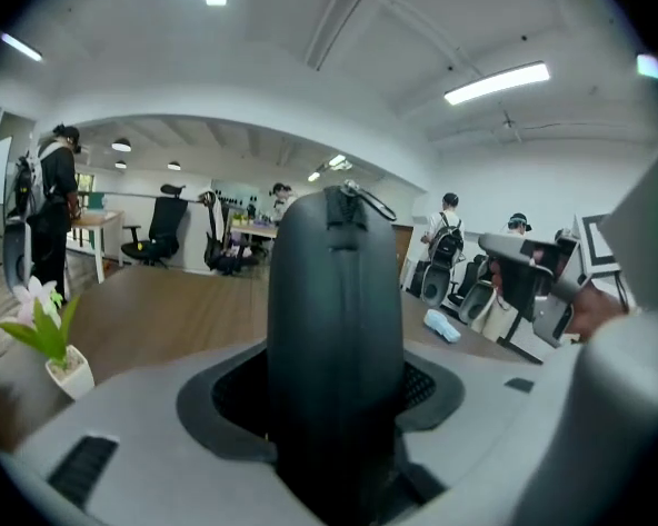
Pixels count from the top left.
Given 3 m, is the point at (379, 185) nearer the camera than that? no
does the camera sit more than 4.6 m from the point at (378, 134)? no
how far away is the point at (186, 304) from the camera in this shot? 0.32 m
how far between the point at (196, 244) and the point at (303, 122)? 2.16 m
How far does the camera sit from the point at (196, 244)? 1.77 m
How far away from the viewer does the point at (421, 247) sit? 3.29 m
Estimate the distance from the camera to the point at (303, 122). 1.85 m
